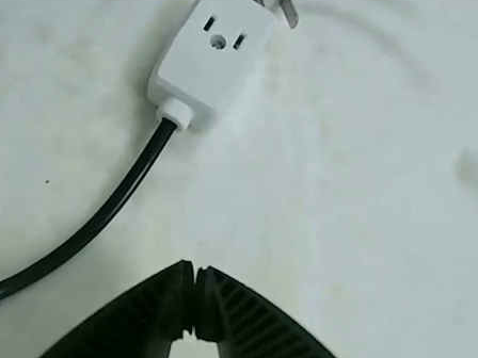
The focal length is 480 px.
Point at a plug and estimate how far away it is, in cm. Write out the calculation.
Position in the image: (200, 75)
Edge pixels: (173, 39), (244, 82)
Size in the image = √((244 − 173)² + (82 − 39)²) = 83 px
Physical size ≈ 2.7 cm
Distance = focal length × physical size ÷ size in the image = 480 × 2.7 ÷ 83 = 15.6 cm
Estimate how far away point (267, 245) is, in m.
0.171
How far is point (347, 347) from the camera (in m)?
0.169
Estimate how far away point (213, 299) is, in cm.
11.9
